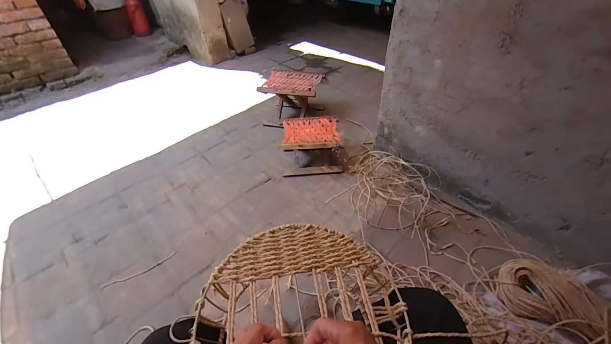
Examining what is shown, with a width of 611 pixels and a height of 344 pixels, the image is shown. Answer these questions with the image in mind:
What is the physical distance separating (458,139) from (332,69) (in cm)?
149.2

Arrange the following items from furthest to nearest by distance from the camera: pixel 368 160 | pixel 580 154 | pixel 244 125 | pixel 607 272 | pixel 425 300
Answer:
pixel 244 125 > pixel 368 160 > pixel 607 272 > pixel 580 154 > pixel 425 300

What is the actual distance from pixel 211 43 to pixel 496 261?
243.7 cm

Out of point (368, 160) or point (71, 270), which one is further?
point (368, 160)

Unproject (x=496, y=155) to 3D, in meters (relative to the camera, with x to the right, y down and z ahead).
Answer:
(0.693, -0.059, 1.024)

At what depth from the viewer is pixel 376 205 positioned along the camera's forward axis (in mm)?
1210

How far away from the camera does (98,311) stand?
3.021 feet

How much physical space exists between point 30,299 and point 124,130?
4.265 ft

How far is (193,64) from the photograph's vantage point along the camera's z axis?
8.555ft

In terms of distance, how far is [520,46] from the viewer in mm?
794

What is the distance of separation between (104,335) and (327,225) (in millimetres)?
821

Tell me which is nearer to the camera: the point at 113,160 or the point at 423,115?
the point at 423,115

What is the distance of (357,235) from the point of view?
109.2 centimetres

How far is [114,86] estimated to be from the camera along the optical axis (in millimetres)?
2367

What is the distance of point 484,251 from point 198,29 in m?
2.454

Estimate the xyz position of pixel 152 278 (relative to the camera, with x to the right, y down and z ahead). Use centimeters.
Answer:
(-52.6, 36.5, 97.4)

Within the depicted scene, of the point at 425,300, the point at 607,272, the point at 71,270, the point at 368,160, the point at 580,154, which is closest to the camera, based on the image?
the point at 425,300

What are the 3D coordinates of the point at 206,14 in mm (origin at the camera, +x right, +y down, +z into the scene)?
(-788, -1249, 2248)

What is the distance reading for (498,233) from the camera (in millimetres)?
1112

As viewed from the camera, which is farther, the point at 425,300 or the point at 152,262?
the point at 152,262

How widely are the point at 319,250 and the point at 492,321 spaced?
76.2 centimetres

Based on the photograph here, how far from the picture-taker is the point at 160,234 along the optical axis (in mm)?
1135

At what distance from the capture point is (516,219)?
1094 millimetres
